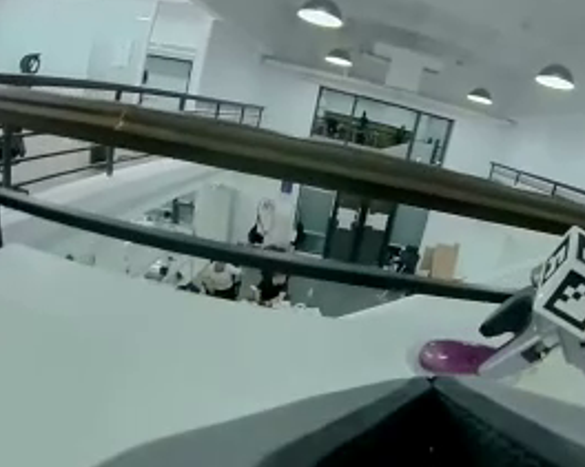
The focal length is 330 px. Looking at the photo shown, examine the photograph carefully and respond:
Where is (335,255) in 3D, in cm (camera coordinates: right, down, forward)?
(128.7, 68.5, 1039.2)

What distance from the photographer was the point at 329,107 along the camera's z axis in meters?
8.147

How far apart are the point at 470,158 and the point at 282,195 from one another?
5.118m

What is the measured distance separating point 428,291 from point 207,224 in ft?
29.730

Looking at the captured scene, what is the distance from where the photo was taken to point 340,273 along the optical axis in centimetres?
68.5

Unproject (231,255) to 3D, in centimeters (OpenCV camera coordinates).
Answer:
(-12.2, 4.4, 70.7)

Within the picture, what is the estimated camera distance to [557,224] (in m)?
0.535

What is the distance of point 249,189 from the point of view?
939.3 cm

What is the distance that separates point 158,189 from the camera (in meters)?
4.479

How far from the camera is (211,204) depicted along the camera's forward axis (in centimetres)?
920.5

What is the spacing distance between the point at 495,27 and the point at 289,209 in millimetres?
6656

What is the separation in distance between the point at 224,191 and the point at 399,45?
561.7 centimetres

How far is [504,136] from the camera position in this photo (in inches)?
282.07

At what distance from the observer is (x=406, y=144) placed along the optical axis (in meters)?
8.102

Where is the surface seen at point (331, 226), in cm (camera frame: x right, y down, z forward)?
(110.8, -19.4, 996.8)

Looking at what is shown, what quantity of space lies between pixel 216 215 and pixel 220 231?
44.4 centimetres

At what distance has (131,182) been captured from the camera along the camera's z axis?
12.932 feet
